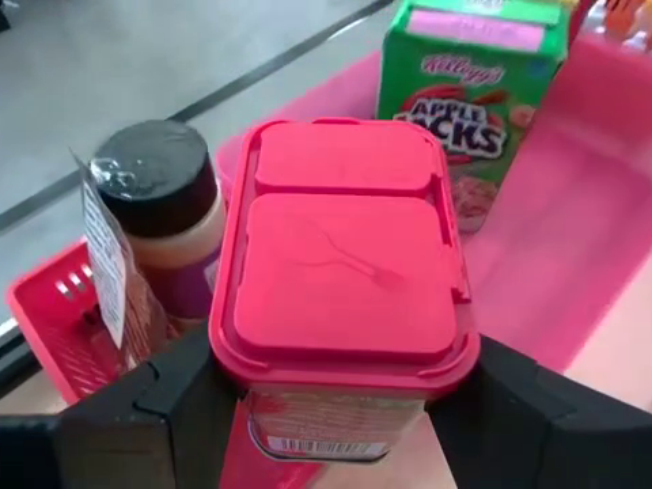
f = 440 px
[INFO] measured depth of the small red-lidded container at pixel [345, 340]: 75 mm.
[INFO] the small red-lidded container at pixel [345, 340] span across: 46 mm.
[INFO] the small red-lidded container at pixel [345, 340] long side: 89 mm.
